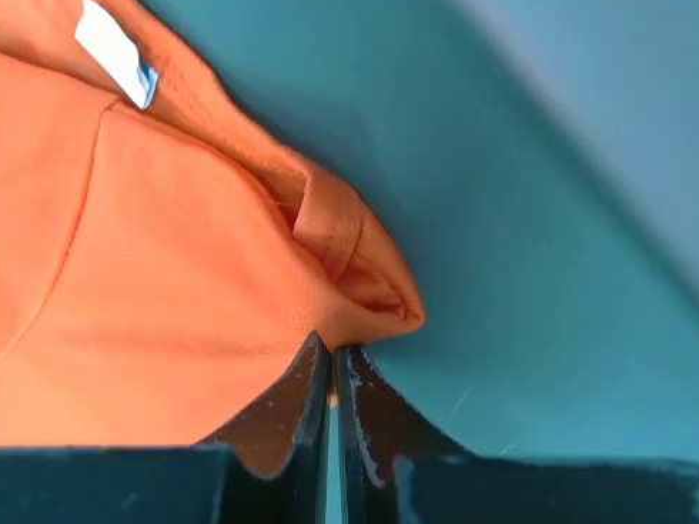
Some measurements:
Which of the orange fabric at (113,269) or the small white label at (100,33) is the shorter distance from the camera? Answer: small white label
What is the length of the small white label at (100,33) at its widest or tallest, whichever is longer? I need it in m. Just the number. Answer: 0.028
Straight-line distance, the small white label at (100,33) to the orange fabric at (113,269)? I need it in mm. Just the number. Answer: 65
